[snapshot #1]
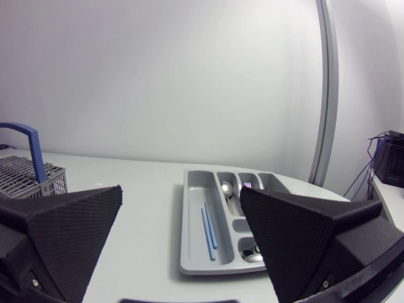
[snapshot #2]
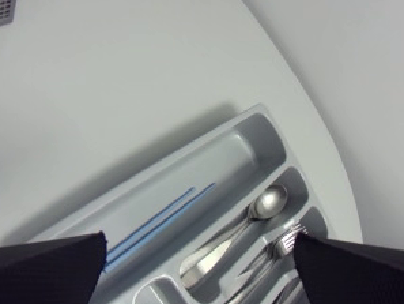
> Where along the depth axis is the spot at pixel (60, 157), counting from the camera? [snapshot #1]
695 mm
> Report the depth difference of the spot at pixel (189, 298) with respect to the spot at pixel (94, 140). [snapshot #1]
-538 mm
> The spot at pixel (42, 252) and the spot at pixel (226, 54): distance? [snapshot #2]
465 mm
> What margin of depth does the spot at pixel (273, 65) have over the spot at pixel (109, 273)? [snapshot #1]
531 mm
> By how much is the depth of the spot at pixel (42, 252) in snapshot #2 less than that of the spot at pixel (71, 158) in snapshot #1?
634 mm
